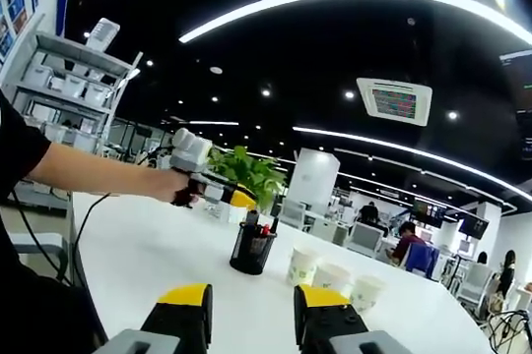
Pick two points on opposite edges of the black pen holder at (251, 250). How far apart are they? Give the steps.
Actual size: about 7.4 cm
Edge pixels: (236, 244), (267, 256)
Size in the image = sqrt((267 - 236)^2 + (256 - 244)^2) = 33 px
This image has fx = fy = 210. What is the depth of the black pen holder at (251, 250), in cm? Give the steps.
Distance from the camera = focal length * actual size / size in the image = 210 * 7.4 / 33 = 47.1 cm
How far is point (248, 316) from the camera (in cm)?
27.2
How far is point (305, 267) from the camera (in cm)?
41.7
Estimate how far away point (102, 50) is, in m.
1.542
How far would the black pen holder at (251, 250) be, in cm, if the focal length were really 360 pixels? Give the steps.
Distance from the camera = focal length * actual size / size in the image = 360 * 7.4 / 33 = 80.7 cm
